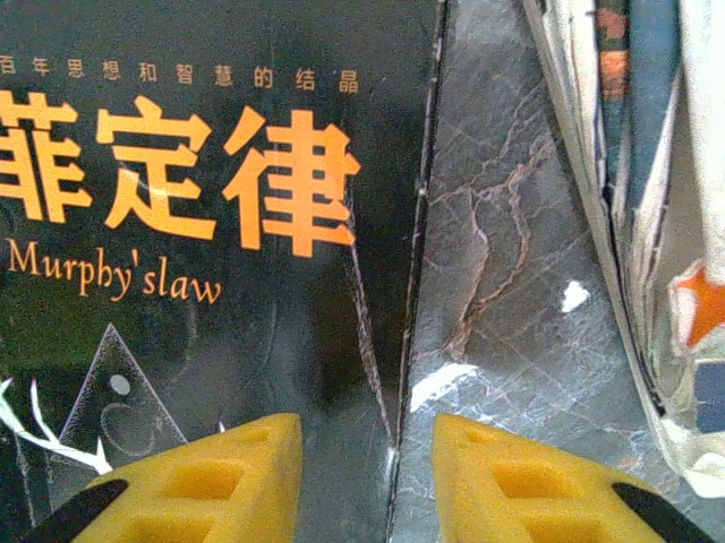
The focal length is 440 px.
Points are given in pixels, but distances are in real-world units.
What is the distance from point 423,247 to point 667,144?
0.149ft

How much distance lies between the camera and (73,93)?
0.092 metres

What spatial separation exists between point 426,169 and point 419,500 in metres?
0.094

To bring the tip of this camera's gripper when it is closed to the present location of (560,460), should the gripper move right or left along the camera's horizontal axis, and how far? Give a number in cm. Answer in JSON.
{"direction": "right", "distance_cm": 3.0}

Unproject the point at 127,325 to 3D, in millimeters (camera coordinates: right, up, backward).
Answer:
(-59, -14, -108)

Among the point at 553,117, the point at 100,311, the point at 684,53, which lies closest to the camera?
the point at 684,53

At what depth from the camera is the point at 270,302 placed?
100 mm

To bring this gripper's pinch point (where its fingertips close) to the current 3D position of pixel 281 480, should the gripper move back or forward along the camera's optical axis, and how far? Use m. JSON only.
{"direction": "back", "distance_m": 0.020}

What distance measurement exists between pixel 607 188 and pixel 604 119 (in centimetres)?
1.2

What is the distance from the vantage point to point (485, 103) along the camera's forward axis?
0.088 metres

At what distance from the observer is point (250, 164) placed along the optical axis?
0.091 metres

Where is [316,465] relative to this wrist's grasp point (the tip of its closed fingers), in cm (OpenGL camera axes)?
(-1.4, -1.8, -2.6)

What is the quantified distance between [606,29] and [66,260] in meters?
0.121

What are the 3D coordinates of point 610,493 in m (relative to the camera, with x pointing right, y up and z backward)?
(0.034, -0.032, -0.061)

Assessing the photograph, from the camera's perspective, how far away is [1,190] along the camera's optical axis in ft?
0.335

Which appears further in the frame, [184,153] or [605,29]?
[184,153]

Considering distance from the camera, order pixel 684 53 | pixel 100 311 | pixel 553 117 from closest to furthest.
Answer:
pixel 684 53 < pixel 553 117 < pixel 100 311

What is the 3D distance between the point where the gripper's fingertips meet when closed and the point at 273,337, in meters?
0.030

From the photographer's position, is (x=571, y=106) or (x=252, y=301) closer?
(x=571, y=106)

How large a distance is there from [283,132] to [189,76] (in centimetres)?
2.2

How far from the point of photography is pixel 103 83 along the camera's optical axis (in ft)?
0.300

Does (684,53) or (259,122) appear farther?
(259,122)

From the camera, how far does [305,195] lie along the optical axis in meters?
0.091

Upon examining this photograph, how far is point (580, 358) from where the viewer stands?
10.1cm

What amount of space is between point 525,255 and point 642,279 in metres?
0.025

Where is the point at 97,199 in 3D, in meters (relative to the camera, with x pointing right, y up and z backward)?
(-0.061, 0.015, -0.099)

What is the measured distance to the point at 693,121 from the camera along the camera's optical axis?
2.60 inches
